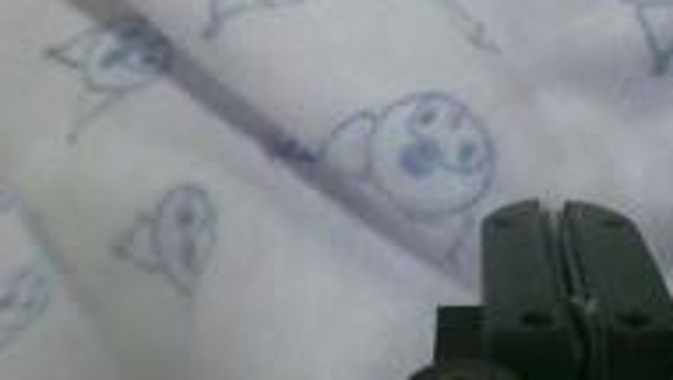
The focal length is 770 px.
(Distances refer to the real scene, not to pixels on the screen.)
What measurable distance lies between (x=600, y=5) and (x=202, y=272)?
80mm

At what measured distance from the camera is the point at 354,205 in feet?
0.42

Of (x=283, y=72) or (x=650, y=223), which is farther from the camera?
(x=283, y=72)

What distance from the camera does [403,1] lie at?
0.481ft

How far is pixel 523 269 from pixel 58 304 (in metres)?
0.11

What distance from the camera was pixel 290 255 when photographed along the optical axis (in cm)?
12.8

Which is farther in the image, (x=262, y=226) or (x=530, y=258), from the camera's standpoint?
(x=262, y=226)

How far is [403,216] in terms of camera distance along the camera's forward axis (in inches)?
4.71

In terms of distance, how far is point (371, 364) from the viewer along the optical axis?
11.3 centimetres

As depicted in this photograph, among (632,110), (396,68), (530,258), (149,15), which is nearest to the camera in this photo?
(530,258)

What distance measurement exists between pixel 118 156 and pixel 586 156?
93 mm

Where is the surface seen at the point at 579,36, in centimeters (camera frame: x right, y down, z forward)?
(3.9, -2.5, 12.0)

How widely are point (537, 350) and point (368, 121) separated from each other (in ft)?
0.21

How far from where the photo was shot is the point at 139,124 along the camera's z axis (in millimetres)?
162

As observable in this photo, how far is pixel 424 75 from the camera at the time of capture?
0.428ft

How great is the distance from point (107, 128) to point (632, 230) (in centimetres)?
11.4

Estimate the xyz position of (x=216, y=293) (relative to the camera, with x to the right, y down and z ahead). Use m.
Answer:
(-0.019, 0.017, 0.132)

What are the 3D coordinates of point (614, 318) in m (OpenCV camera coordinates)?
(0.028, 0.013, 0.073)

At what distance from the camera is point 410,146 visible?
0.12 meters

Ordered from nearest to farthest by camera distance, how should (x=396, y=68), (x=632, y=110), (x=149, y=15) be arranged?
1. (x=632, y=110)
2. (x=396, y=68)
3. (x=149, y=15)

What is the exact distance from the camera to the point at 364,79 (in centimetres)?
13.5

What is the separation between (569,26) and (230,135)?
66mm

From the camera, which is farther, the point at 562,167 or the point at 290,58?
the point at 290,58
